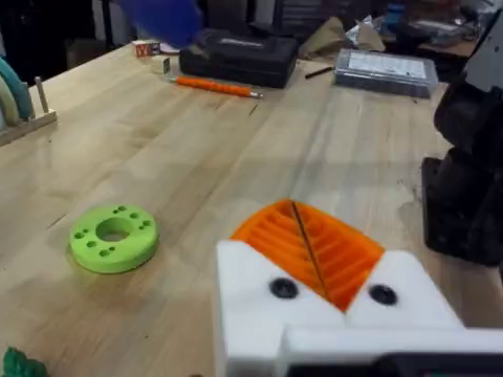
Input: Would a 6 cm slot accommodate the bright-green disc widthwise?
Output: no
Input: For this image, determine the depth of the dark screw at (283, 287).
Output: 11.6 cm
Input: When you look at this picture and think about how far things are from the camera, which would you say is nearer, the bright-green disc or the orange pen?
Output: the bright-green disc
